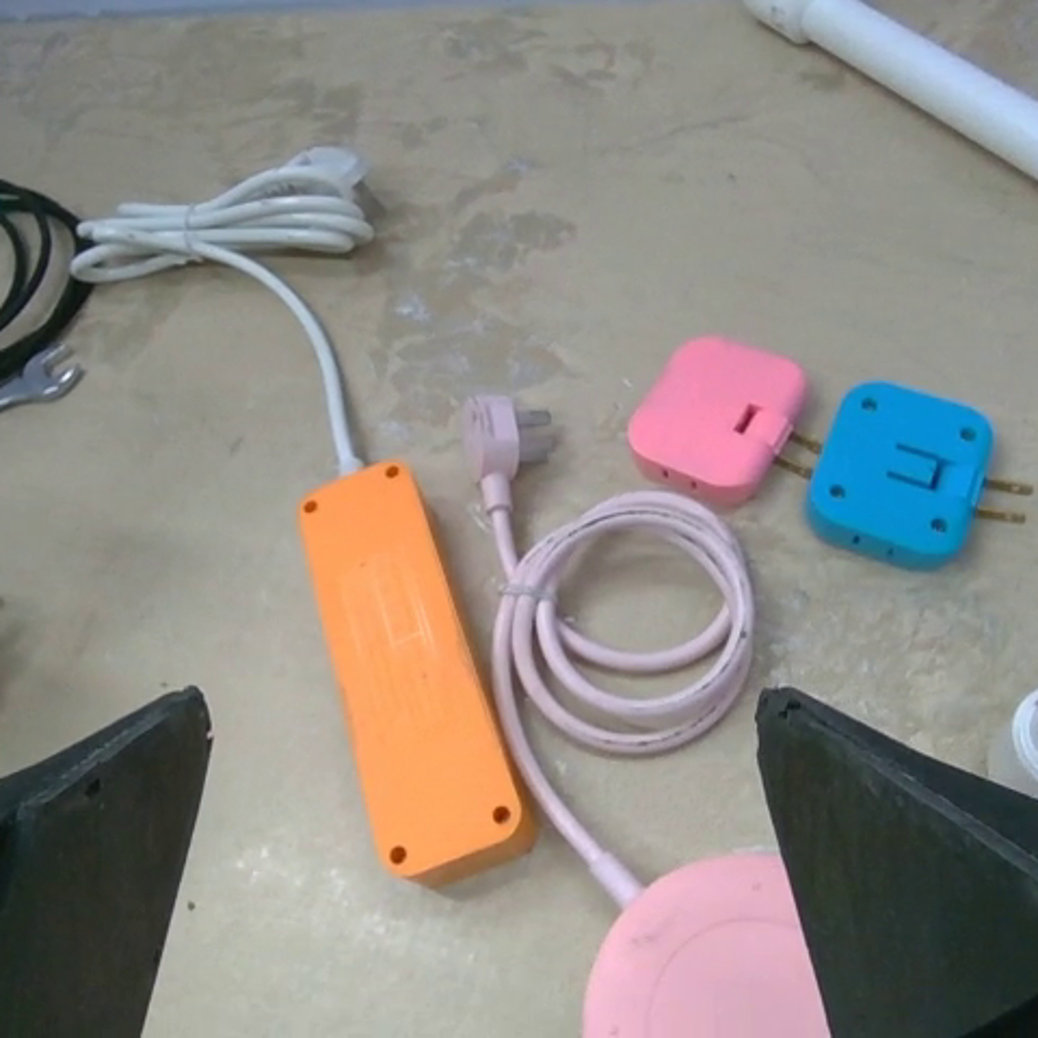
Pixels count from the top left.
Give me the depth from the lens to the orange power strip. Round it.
From the viewpoint of this photo, the orange power strip is 31 centimetres away.
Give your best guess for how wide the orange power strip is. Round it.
The orange power strip measures 5 centimetres across.
